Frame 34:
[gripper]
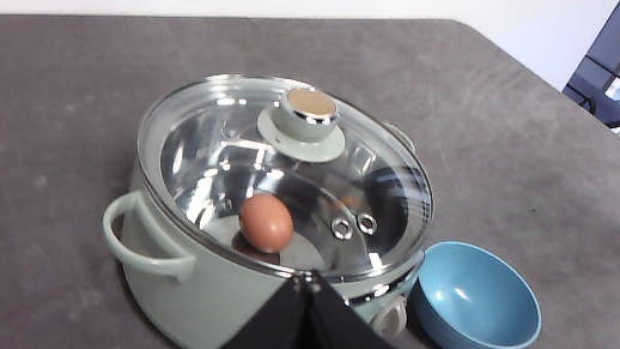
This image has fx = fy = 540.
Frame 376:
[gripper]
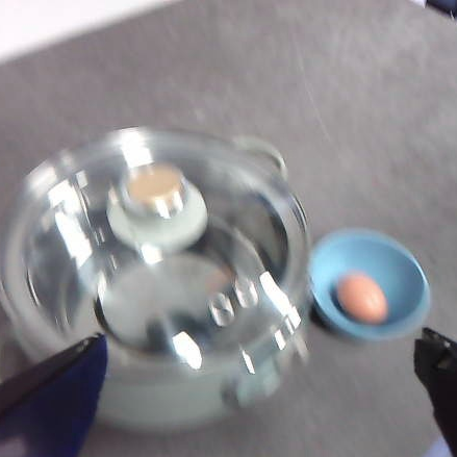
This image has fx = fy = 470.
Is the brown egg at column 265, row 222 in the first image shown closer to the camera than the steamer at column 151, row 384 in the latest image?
No.
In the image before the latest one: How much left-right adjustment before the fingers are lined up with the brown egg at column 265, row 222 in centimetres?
Left: 3.5cm.
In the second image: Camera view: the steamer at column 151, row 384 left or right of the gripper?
Left.
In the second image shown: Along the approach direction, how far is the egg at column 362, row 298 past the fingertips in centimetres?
Roughly 31.2cm.
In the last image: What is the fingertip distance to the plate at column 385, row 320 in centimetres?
Roughly 36.5cm.
